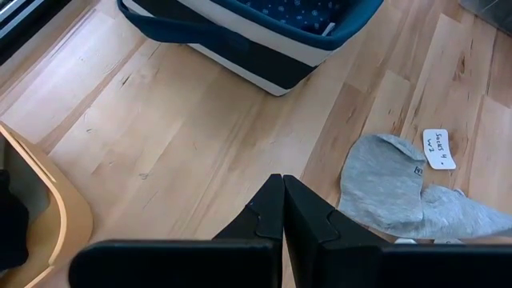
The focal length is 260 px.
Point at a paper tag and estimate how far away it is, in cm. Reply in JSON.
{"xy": [436, 143], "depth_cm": 31.3}
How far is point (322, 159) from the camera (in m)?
0.284
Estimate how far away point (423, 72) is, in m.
0.345
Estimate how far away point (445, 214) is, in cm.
24.9
